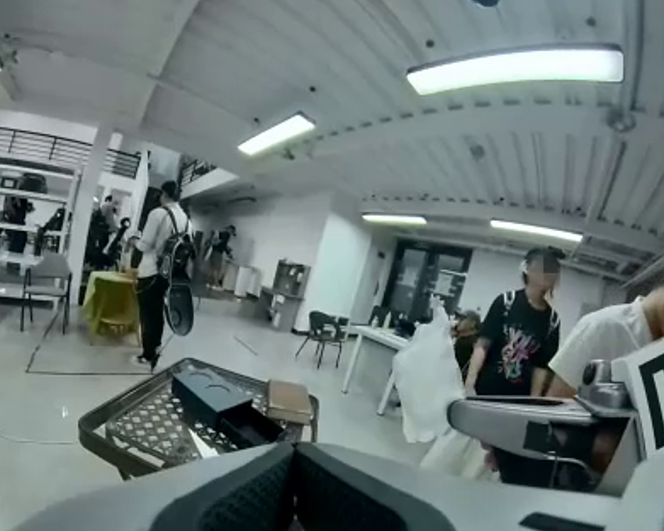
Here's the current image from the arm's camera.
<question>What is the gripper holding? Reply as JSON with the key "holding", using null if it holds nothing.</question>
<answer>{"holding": null}</answer>
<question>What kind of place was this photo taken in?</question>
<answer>A large indoor workshop or lab</answer>
<question>Assess if the spot at pixel <348, 175> is at a larger distance from the camera than the black box seen at <209, 396>. Answer yes or no.</question>
<answer>yes</answer>
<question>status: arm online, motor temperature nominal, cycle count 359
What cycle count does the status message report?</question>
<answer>359 cycles</answer>
<question>Tell me which of the brown cardboard box seen at <286, 399> and the spot at pixel <274, 138> is more distant from the lens.</question>
<answer>the spot at pixel <274, 138></answer>
<question>Quick check: how far is the brown cardboard box seen at <286, 399> from the spot at pixel <148, 306>?</question>
<answer>about 5.7 ft</answer>
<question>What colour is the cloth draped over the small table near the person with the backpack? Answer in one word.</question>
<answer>Yellow</answer>
